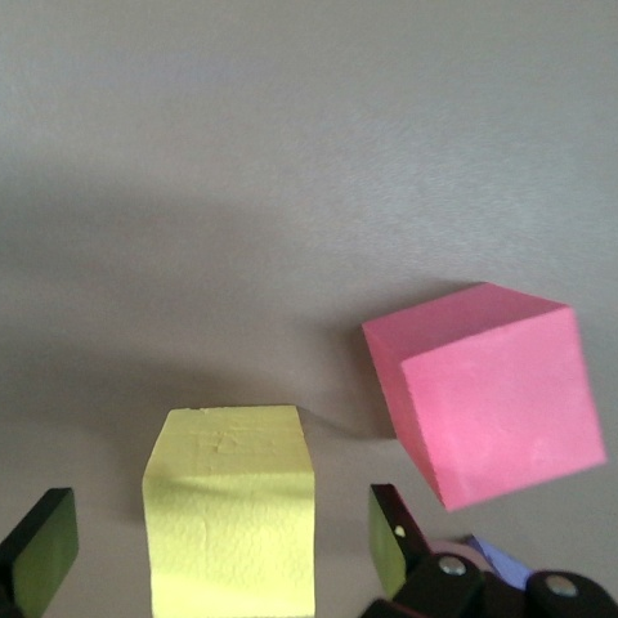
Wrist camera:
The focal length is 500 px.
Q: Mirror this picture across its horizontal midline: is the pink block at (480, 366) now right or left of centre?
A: Right
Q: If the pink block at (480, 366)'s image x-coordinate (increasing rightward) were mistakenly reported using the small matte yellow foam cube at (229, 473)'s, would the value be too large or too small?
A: Too small
